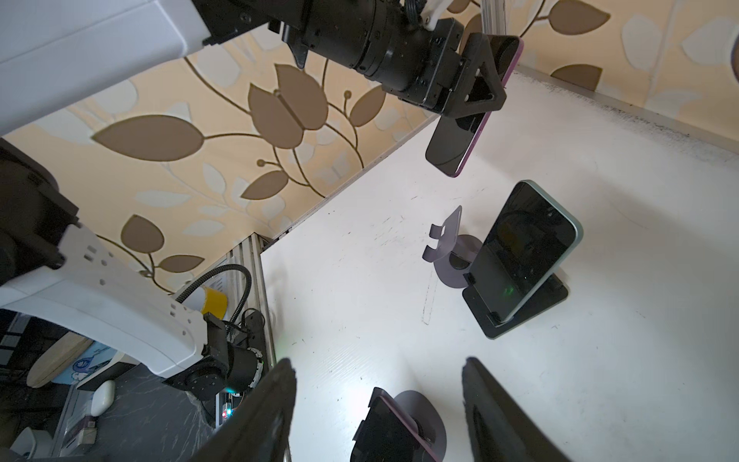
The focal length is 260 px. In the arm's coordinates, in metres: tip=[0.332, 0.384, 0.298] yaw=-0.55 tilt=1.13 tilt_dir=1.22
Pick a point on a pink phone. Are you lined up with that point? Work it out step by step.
Pink phone: pixel (456, 147)
Where the gripper would land if lowered straight down: (472, 411)
Error right in the picture ≈ 0.049 m, after correcting for the viewing angle (in raw pixels, the point is left of the landing spot)
Error up in the picture ≈ 0.225 m
Picture right, in the arm's axes = (cos(yaw), sin(yaw)) = (cos(-0.55), sin(-0.55)) = (0.853, -0.523)
Picture up, in the arm's axes = (-sin(yaw), cos(yaw)) = (0.523, 0.853)
Move = error right × picture right + error up × picture up = 0.049 × (0.853, -0.523) + 0.225 × (0.523, 0.853) = (0.159, 0.166) m
Goal = tip + move = (0.332, 0.384) + (0.159, 0.166) = (0.491, 0.550) m
Distance to move = √(0.159² + 0.166²) = 0.230 m
Lined up (within 0.02 m)? 0.230 ≥ 0.02, so no
